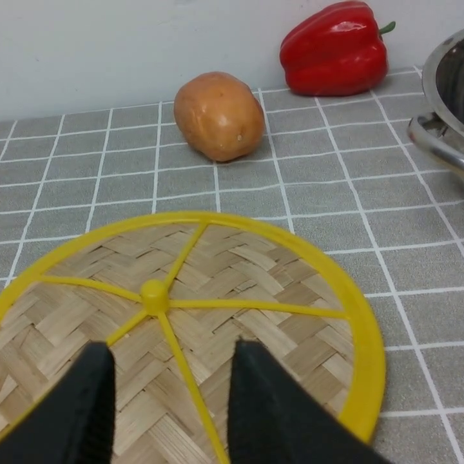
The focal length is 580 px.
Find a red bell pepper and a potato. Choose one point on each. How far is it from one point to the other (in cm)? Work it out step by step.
Red bell pepper: pixel (333, 49), depth ≈ 48.1 cm
Potato: pixel (218, 111), depth ≈ 42.5 cm
Offset in the image plane ≈ 11.8 cm
Depth offset = 48.1 - 42.5 = 5.6 cm
Straight-line distance = √(offset in the image plane² + depth offset²) = √(11.8² + 5.6²) = 13.1 cm
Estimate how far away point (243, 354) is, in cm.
10.7
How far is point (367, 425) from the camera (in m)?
0.25
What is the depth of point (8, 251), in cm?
39.7
